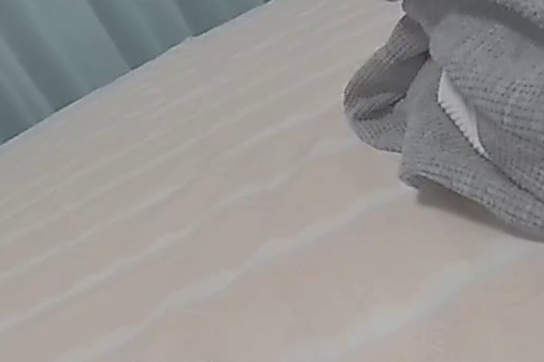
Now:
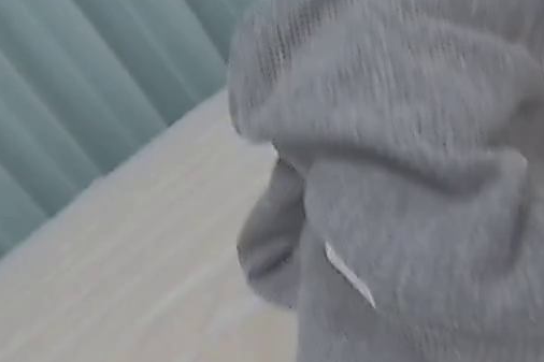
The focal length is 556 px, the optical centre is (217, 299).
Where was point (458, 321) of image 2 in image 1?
out of view
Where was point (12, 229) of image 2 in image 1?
[94, 75]
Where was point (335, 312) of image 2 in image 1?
[440, 135]
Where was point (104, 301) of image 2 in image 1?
[200, 133]
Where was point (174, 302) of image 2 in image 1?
[274, 137]
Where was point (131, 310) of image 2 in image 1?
[229, 141]
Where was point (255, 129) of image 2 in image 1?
out of view
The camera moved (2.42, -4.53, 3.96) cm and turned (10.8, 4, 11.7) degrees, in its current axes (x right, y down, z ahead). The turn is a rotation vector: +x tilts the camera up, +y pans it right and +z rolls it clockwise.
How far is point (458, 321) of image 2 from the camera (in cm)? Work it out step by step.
In image 1: out of view, so can't triangulate
Estimated depth ≈ 13.5 cm
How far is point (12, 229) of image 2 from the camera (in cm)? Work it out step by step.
In image 1: (94, 75)
Lens distortion: too large to triangulate
Estimated depth ≈ 131.4 cm
